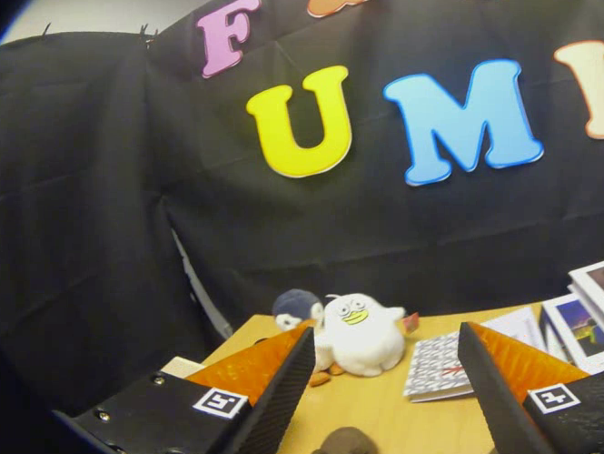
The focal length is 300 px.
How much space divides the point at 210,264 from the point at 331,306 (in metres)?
0.679

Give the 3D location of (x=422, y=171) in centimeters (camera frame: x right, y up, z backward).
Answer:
(29.2, 15.7, -67.4)

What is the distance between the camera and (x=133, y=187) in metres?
1.016

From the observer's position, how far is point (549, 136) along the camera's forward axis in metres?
0.493

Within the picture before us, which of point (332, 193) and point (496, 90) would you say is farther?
point (332, 193)

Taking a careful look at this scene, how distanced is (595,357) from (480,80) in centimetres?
72.0

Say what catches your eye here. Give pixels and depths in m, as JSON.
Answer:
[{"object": "patterned booklet", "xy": [438, 367], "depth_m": 0.412}, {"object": "dark plush toy", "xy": [294, 307], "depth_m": 0.535}, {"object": "wooden table", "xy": [406, 426], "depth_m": 0.357}, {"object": "white plush duck", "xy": [362, 334], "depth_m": 0.506}]

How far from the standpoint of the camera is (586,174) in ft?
1.515

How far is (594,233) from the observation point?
47.9 centimetres

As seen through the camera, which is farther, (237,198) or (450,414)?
(237,198)

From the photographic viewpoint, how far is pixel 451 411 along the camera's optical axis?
1.137 feet

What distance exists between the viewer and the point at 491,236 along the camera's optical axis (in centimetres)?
62.4

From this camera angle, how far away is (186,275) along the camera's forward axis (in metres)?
1.155

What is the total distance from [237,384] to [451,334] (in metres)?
0.513

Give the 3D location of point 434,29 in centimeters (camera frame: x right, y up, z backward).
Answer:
(30.7, 60.7, -56.8)

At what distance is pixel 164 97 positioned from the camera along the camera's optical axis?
104.3cm

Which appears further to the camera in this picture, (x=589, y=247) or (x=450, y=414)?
(x=589, y=247)

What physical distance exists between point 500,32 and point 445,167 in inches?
18.63
